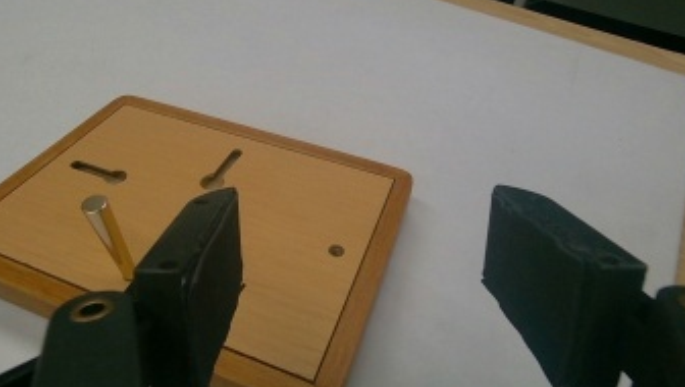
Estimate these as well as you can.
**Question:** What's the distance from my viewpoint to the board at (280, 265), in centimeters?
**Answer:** 19.3 centimeters.

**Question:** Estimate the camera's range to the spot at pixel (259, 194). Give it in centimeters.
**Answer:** 21.7 centimeters.

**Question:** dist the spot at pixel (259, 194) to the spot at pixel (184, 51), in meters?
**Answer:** 0.168 meters.

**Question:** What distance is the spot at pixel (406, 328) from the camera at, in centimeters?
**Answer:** 18.9 centimeters.

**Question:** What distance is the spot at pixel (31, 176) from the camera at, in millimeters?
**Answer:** 204 millimeters.

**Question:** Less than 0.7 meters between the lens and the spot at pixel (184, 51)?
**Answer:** Yes.

